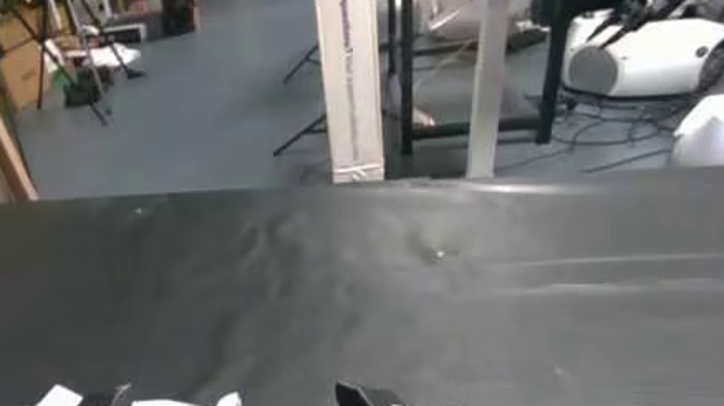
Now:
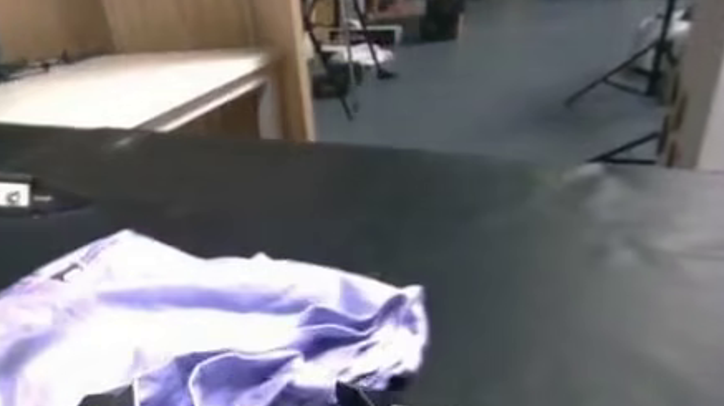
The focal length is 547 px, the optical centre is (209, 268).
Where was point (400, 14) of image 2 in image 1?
[142, 11]
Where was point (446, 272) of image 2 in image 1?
[9, 336]
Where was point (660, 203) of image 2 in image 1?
[189, 229]
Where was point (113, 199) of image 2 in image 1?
out of view
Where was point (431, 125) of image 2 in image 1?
[178, 118]
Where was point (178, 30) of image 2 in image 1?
out of view
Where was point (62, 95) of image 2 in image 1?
out of view
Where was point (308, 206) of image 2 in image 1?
out of view
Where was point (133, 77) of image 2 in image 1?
out of view
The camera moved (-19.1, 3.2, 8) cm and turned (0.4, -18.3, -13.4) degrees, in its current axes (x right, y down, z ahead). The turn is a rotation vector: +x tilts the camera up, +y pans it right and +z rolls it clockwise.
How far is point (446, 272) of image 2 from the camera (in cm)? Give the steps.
In image 1: (9, 336)
Lens distortion: small
With the camera's turn undone = (9, 336) rotated by (-0.4, 18.3, 13.4) degrees = (181, 310)
Parallax in x = 181 − 446 = -265 px
Pixels from centre = 181 − 209 = -28 px
Depth = (focal length × move right − pixels from centre × move ahead) ÷ parallax = (547 × (-19.1) − (-28) × 8) ÷ (-265) = (-10447.7 − (-224)) ÷ (-265) = -10223.7 ÷ (-265) = 38.6 cm
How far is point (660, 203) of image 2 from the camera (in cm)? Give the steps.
In image 1: (189, 229)
Lens distortion: small
With the camera's turn undone = (189, 229) rotated by (-0.4, 18.3, 13.4) degrees = (376, 249)
Parallax in x = 376 − 660 = -284 px
Pixels from centre = 376 − 209 = 167 px
Depth = (focal length × move right − pixels from centre × move ahead) ÷ parallax = (547 × (-19.1) − 167 × 8) ÷ (-284) = (-10447.7 − 1336) ÷ (-284) = -11783.7 ÷ (-284) = 41.5 cm
